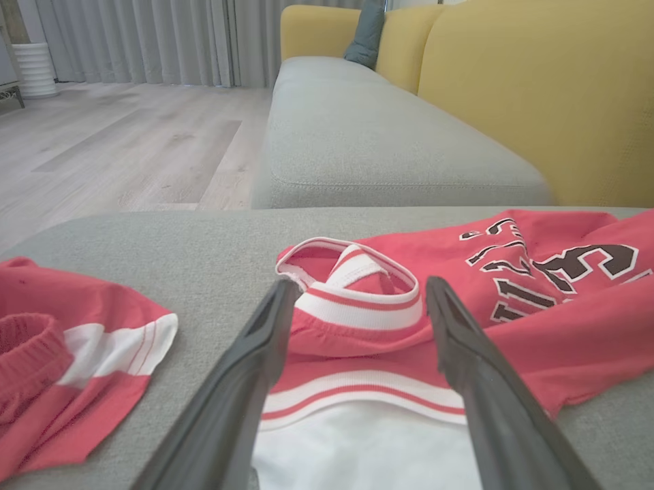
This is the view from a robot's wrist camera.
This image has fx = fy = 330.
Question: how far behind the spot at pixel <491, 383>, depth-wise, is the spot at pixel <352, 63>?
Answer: approx. 215.3 cm

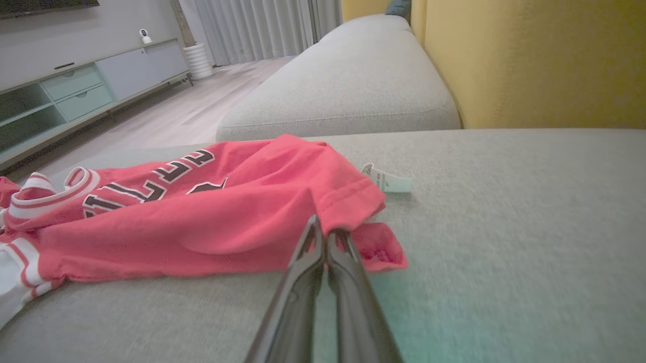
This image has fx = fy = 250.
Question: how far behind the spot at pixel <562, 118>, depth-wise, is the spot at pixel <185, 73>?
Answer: approx. 234.8 cm

